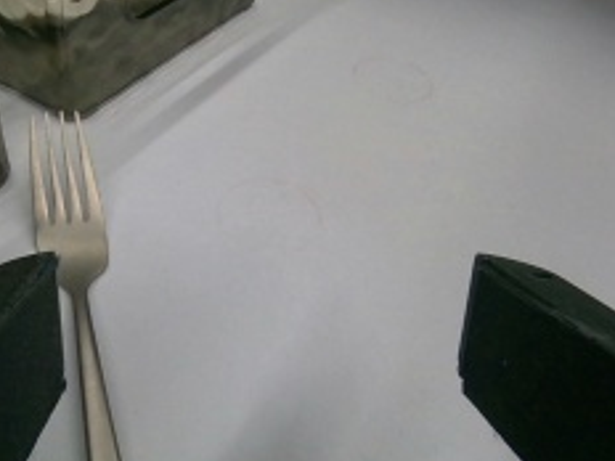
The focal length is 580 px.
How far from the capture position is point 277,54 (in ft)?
0.976

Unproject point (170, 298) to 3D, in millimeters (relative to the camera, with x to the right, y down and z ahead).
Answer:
(-45, 22, 183)

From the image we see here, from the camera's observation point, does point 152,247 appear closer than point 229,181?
Yes

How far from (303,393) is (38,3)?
6.44 inches

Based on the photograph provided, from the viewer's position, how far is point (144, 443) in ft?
0.489

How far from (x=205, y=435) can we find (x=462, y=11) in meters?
0.304

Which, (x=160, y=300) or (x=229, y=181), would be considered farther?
(x=229, y=181)

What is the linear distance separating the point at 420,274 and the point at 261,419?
0.273 ft

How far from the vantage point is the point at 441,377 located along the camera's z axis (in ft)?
0.609

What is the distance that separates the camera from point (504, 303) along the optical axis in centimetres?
9.0

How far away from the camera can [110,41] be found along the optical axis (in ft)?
0.743

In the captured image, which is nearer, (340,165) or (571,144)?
(340,165)

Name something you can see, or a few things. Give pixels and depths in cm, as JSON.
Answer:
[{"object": "fork", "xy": [75, 263], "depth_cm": 18.1}]

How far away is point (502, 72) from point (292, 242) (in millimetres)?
177

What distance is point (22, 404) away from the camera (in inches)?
2.94

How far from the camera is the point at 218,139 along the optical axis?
242mm

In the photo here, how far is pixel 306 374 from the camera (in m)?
0.176

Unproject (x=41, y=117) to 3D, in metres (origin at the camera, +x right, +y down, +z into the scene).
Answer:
(-0.112, -0.048, 0.229)
